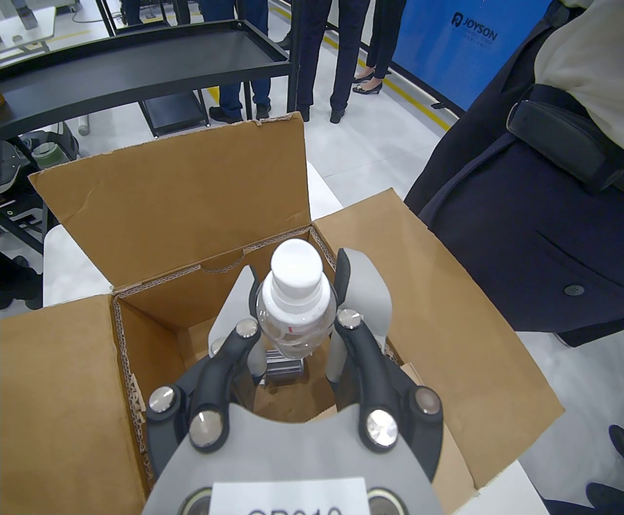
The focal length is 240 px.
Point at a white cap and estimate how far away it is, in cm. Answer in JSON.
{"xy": [295, 288], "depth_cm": 7.8}
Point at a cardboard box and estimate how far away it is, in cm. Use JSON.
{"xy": [169, 217], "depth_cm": 20.9}
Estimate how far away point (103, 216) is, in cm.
18.4
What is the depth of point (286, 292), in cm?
8.1
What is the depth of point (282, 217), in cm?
26.6
